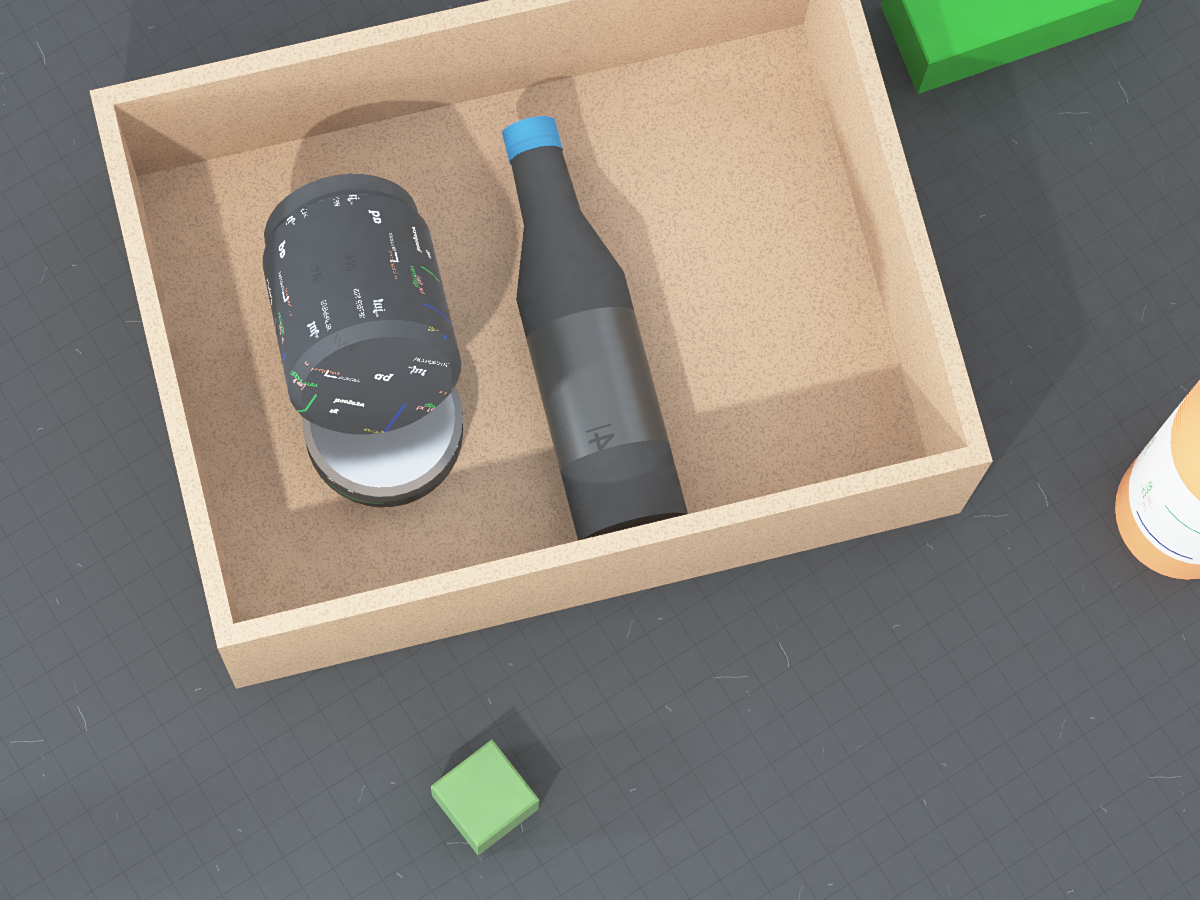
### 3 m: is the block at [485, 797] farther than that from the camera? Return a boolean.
false

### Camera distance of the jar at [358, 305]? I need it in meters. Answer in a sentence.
That's 1.67 m.

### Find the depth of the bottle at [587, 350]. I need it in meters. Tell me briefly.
Somewhere near 1.74 m.

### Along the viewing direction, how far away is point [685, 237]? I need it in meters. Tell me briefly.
About 1.82 m from the camera.

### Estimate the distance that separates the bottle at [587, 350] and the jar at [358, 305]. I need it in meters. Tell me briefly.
approx 0.14 m

